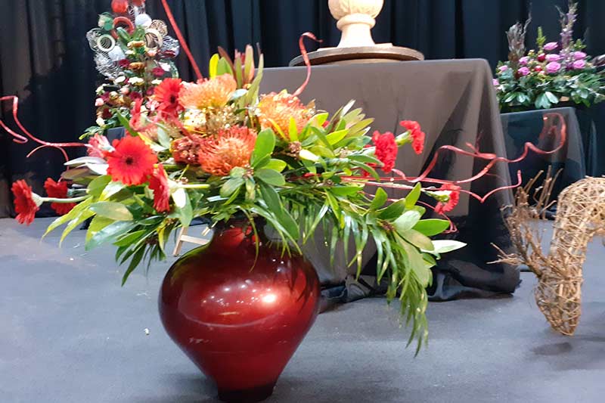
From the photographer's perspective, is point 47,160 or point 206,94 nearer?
point 206,94

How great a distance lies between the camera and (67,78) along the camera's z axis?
3266 millimetres

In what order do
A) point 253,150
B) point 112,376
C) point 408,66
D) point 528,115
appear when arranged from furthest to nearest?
point 528,115
point 408,66
point 112,376
point 253,150

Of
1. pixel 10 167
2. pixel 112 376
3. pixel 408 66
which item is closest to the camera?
pixel 112 376

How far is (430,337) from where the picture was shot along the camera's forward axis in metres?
0.90

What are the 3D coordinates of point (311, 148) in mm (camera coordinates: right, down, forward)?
(9, -57, 537)

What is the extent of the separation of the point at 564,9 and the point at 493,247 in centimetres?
278

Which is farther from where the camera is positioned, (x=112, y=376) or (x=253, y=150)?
(x=112, y=376)

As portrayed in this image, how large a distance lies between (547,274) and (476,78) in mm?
450

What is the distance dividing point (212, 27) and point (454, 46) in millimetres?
1641

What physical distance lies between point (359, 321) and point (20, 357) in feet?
2.05

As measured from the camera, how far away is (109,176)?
503 millimetres

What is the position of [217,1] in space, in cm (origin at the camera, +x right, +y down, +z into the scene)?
(-56, -133, 329)

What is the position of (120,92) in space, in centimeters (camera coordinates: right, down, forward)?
(-90, -54, 244)

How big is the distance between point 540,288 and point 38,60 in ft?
10.8

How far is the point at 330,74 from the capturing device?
1.08 metres

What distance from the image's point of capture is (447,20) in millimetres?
3277

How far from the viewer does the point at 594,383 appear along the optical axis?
70cm

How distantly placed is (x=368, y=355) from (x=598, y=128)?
9.82 feet

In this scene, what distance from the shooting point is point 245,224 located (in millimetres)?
595

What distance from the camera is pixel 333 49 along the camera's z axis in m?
1.14

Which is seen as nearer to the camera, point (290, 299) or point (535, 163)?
point (290, 299)

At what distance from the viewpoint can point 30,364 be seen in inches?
33.0
